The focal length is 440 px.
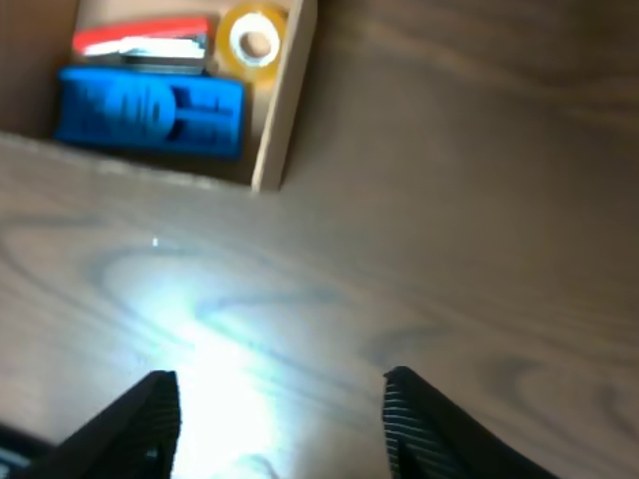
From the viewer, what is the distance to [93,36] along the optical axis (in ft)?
1.011

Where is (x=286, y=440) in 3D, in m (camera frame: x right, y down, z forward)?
(-0.027, 0.163, 0.356)

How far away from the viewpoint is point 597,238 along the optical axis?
1.114 ft

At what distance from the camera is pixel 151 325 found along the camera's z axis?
34.9cm

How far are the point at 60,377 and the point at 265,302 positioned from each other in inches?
7.42

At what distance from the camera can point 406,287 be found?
0.344 meters

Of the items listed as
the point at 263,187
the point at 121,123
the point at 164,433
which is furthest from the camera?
the point at 121,123

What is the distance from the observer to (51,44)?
30.4 cm

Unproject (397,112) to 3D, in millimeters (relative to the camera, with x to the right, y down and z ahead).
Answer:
(57, -94, 333)

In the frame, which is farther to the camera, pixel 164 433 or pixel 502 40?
pixel 502 40

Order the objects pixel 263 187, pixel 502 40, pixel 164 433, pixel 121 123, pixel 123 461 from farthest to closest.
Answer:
pixel 502 40 → pixel 121 123 → pixel 263 187 → pixel 164 433 → pixel 123 461

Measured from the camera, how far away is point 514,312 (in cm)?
34.5

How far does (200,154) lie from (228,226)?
5.9cm

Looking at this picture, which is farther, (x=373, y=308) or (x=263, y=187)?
(x=373, y=308)

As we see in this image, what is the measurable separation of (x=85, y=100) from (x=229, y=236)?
15.1 cm

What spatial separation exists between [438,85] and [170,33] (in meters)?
0.198

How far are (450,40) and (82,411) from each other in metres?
0.415

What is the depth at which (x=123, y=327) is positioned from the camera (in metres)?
0.349

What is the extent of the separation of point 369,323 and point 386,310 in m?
0.016

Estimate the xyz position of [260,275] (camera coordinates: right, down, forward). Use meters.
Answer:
(-0.046, 0.028, 0.344)

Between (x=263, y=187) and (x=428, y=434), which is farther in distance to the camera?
(x=263, y=187)

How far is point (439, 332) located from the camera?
347mm

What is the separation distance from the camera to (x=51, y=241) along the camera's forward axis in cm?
34.3
